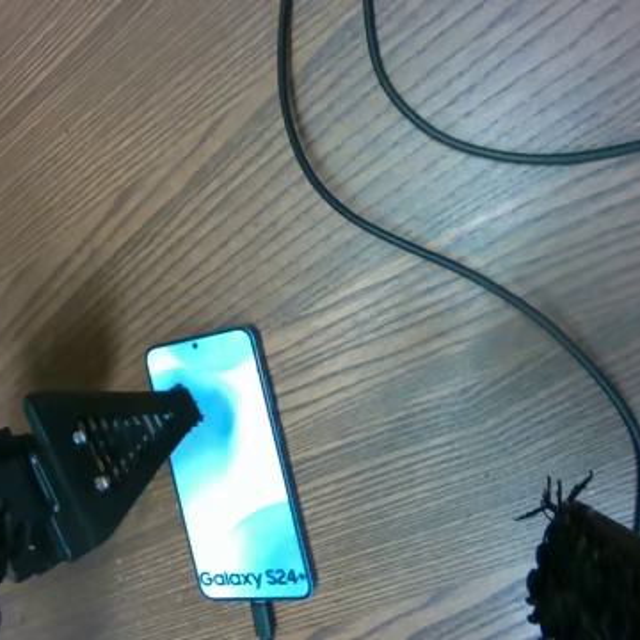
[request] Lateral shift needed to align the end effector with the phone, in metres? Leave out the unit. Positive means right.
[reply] -0.027
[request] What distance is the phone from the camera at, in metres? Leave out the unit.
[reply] 0.339
